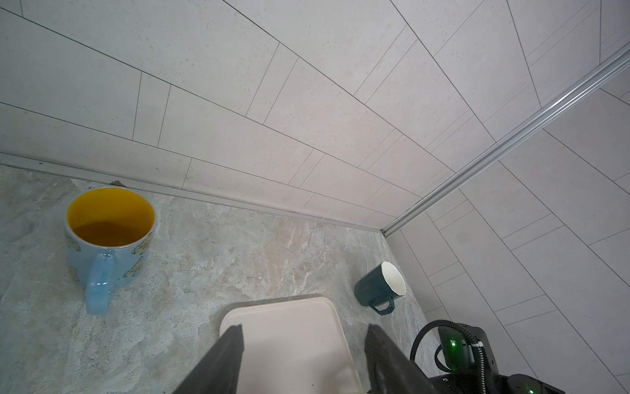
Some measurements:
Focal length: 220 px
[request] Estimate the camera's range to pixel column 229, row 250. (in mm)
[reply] The depth is 459mm.
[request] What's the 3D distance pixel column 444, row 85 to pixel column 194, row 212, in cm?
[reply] Approximately 60.4cm.
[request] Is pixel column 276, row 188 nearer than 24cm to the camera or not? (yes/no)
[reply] no
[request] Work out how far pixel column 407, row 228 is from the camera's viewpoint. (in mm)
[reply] About 912mm from the camera.
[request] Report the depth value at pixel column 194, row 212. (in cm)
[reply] That's 46.3cm.
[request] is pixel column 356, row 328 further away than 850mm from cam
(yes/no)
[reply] no
